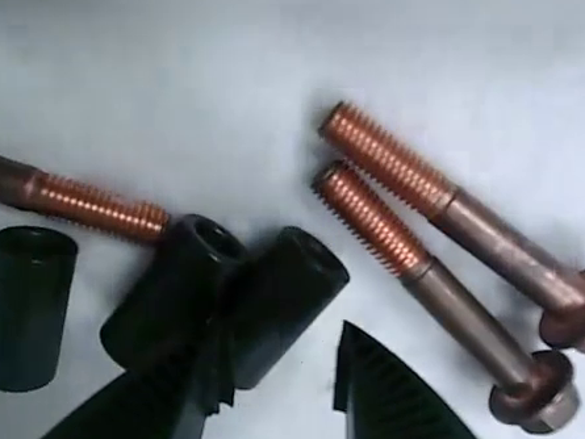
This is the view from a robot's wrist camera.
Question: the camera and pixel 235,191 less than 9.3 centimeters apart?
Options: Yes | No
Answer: No

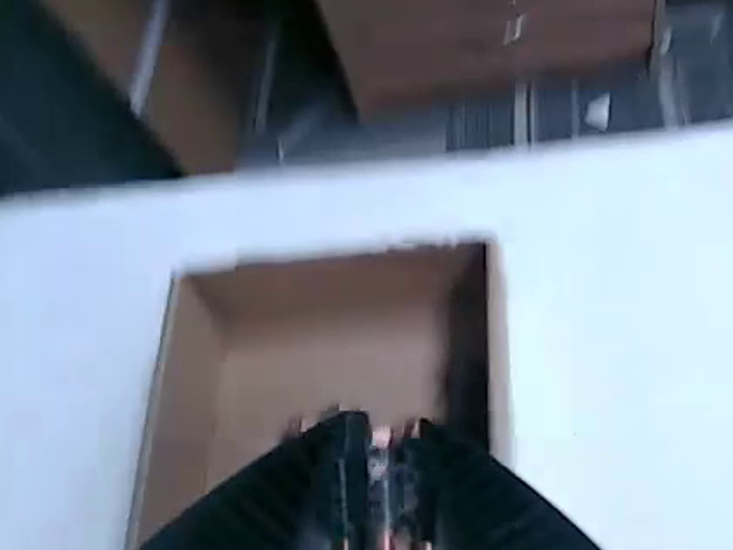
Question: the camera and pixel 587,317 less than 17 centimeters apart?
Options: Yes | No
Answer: No

